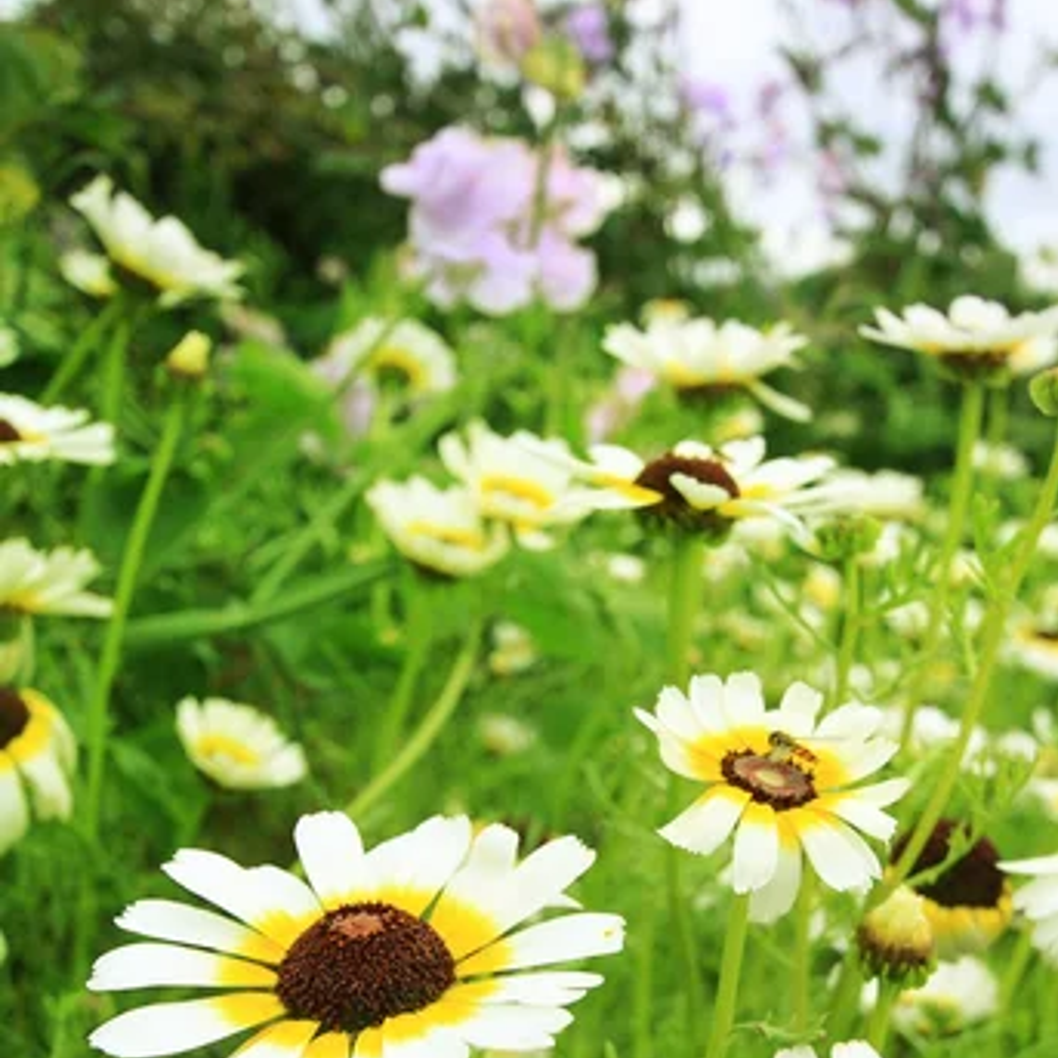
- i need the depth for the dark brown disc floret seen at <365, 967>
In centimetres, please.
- 27.5 cm
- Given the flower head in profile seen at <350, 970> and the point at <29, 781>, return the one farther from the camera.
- the point at <29, 781>
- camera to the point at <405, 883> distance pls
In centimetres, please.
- 29.8 cm
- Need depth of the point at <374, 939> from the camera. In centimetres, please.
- 28.0 cm
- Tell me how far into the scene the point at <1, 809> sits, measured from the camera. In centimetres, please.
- 38.1 cm
